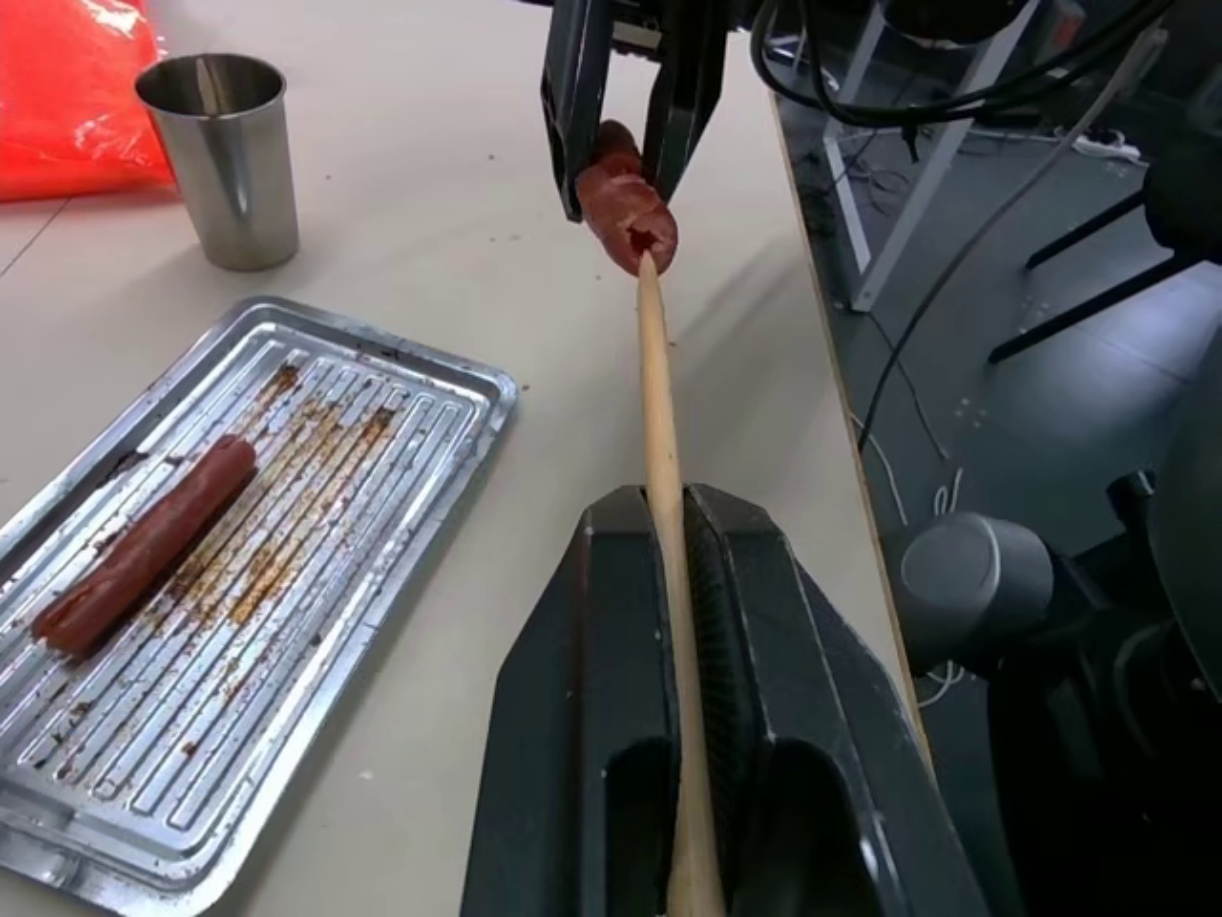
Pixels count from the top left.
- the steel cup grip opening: 5.4 centimeters
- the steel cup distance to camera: 32.9 centimeters
